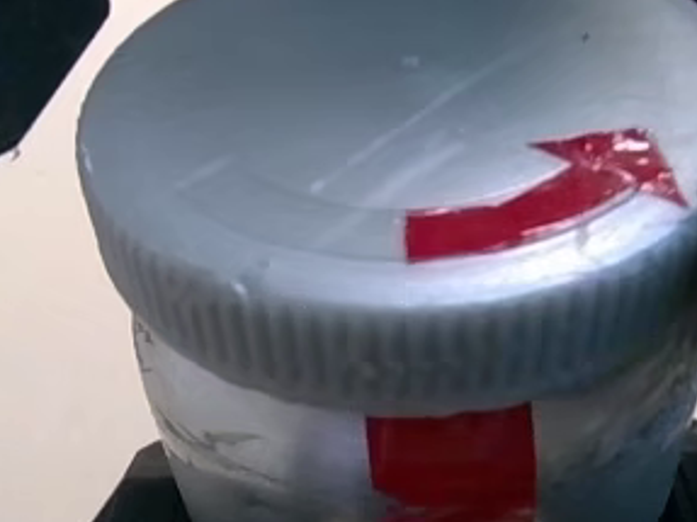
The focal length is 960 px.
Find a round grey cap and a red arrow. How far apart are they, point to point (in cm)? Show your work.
Round grey cap: at (404, 176), depth ≈ 7.5 cm
Red arrow: at (620, 163), depth ≈ 7.5 cm
Gap in the image plane ≈ 1.7 cm
Depth gap = 7.5 - 7.5 = 0.0 cm
Distance = sqrt(gap in the image plane^2 + depth gap^2) = sqrt(1.7^2 + 0.0^2) = 1.7 cm
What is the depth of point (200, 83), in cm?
8.6
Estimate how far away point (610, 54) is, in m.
0.084
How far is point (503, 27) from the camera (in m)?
0.088
